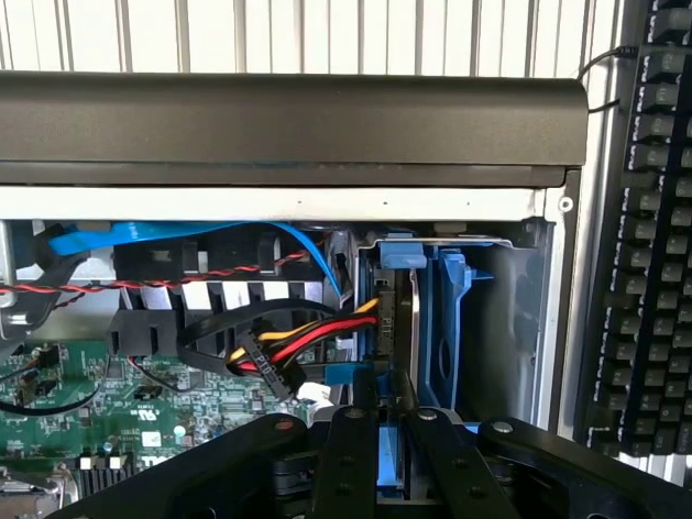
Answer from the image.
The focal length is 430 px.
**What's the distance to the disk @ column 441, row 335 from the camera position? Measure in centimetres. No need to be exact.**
~21 cm

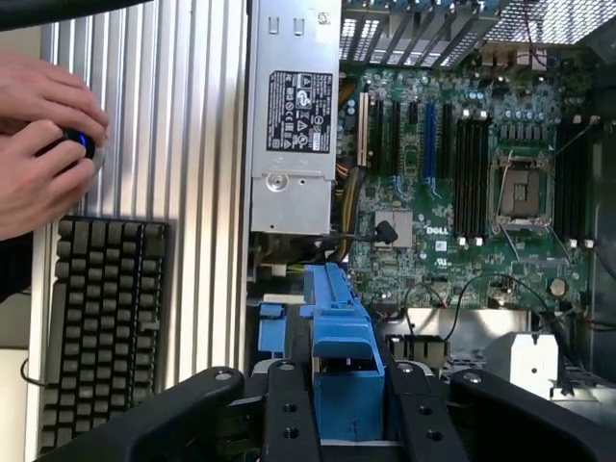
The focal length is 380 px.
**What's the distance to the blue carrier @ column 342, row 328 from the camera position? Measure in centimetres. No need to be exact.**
~12 cm

